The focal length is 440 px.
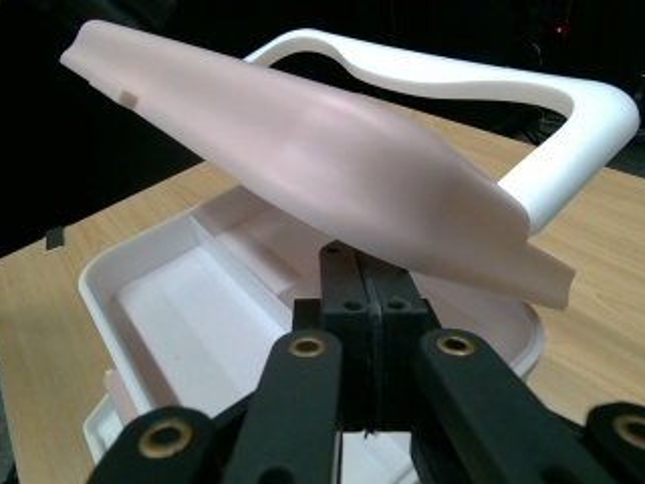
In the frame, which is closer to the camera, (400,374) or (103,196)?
(400,374)

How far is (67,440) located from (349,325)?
0.337 m

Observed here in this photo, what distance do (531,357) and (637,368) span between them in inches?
7.54

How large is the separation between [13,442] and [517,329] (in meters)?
0.363

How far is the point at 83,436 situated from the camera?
320mm

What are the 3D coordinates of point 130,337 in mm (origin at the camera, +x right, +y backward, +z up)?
(-109, -246, -54)

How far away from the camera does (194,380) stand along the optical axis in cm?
21.9

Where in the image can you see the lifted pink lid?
(317, 160)

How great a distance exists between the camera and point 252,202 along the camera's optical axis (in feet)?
1.047

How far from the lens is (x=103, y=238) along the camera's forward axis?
1.707 ft

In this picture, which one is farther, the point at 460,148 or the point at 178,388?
the point at 460,148

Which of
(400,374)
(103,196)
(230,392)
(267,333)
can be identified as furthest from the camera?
(103,196)

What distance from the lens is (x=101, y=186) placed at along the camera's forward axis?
0.948m

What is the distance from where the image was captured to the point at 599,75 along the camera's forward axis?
1.911 metres

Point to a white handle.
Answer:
(498, 81)

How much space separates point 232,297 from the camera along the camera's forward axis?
26.0 cm

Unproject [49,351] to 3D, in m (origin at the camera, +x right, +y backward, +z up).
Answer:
(-0.247, -0.392, -0.099)

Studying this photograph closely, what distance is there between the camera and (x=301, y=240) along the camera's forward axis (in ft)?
0.957

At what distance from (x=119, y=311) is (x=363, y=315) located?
0.229m
